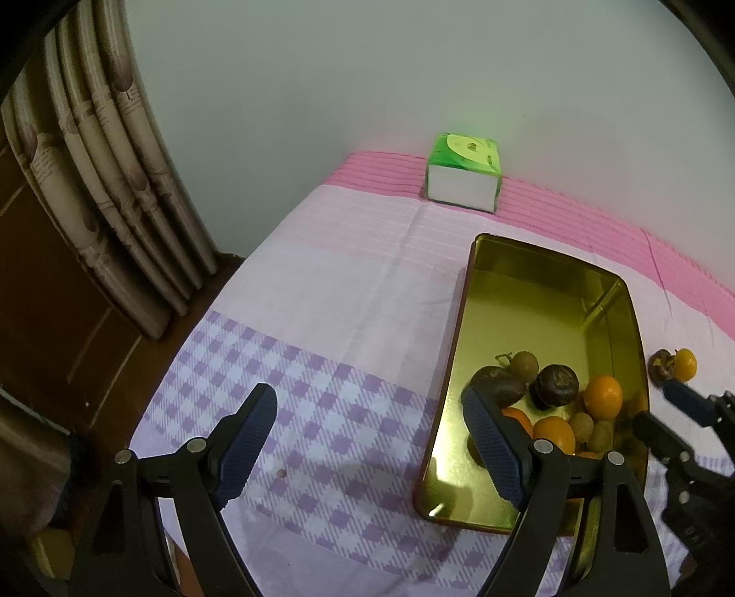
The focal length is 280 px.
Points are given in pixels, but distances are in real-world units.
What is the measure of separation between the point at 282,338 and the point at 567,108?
0.488m

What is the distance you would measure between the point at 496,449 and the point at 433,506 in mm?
118

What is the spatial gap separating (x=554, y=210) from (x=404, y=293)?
29.3cm

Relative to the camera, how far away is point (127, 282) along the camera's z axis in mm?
660

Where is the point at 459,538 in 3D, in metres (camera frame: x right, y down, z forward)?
(0.063, 0.158, 0.141)

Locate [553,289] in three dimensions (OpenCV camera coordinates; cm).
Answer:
(19.7, -2.3, 25.4)

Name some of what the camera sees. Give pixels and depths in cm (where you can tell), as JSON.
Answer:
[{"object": "curtain", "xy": [106, 184]}, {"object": "tin", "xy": [528, 314], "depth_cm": 24.0}]

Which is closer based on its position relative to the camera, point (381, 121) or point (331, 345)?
point (331, 345)

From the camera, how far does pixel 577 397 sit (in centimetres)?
18.7

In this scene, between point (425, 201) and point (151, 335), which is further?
point (151, 335)

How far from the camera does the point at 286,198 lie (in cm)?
64.2

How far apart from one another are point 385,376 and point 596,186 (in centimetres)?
45.8

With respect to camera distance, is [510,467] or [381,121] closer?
[510,467]

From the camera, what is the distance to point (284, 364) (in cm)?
22.9

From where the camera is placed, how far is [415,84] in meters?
0.329

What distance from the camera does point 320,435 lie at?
0.192 m

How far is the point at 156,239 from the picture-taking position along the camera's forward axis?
730 mm

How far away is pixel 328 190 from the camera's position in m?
0.386
